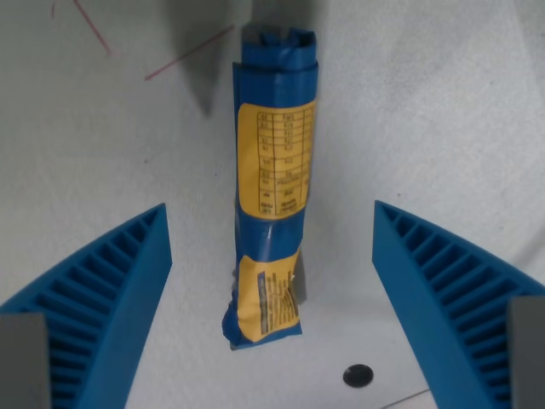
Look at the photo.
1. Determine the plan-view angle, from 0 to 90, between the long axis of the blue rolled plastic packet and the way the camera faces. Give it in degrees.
5°
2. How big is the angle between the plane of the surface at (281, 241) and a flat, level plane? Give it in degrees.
19°
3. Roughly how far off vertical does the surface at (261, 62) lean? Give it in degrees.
53°
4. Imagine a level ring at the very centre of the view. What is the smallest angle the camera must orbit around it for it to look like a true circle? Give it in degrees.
26°
